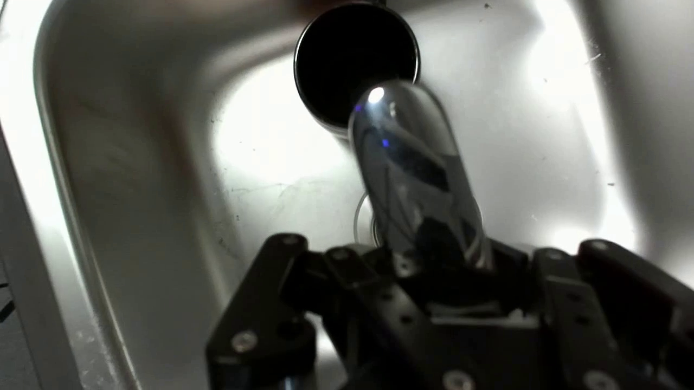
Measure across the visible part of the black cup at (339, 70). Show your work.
Actual size ≈ 8.7 cm
Edges: (302, 101), (403, 19)
Apparent size = √((403 − 302)² + (101 − 19)²) = 130 px
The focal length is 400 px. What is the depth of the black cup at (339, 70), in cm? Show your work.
Depth = focal length × actual size / apparent size = 400 × 8.7 / 130 = 26.8 cm
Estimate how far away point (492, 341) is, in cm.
9.0
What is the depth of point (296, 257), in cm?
11.9
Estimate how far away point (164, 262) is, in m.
0.310
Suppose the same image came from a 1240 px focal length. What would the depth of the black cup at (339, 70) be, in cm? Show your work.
Depth = focal length × actual size / apparent size = 1240 × 8.7 / 130 = 83.0 cm
